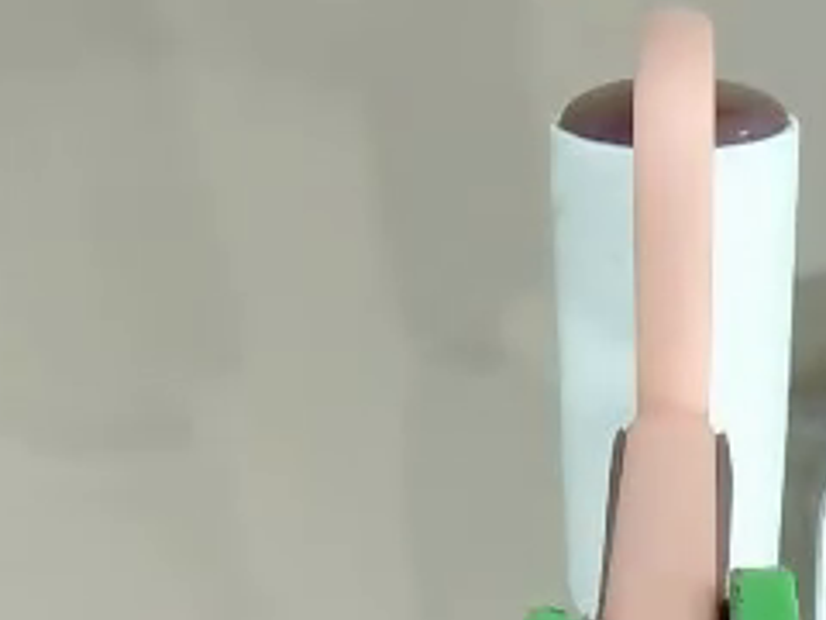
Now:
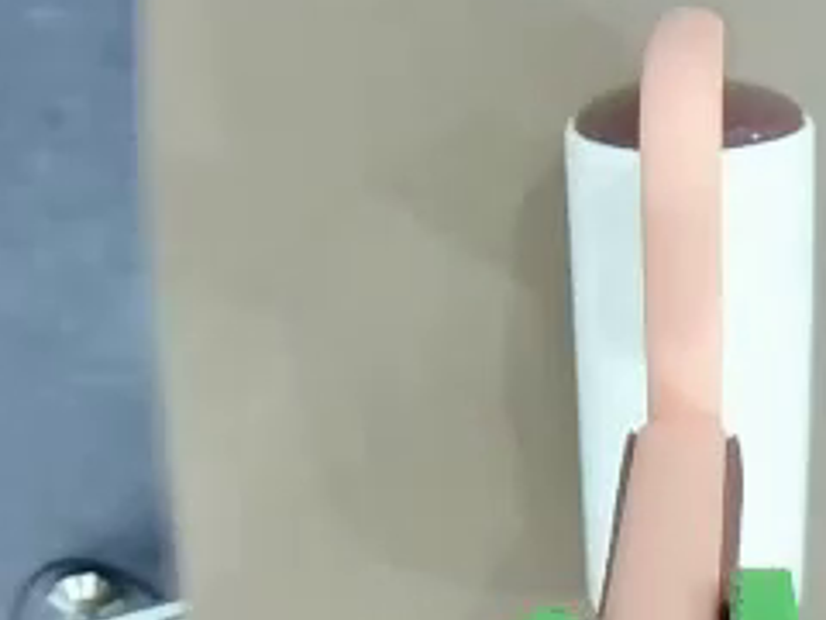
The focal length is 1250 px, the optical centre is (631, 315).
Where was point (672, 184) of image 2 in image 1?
moved
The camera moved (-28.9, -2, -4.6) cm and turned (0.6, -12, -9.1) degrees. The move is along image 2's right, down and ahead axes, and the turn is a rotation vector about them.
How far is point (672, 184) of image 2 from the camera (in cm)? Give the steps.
Match in image 1: it moved, so can't triangulate
Estimated depth ≈ 18.2 cm
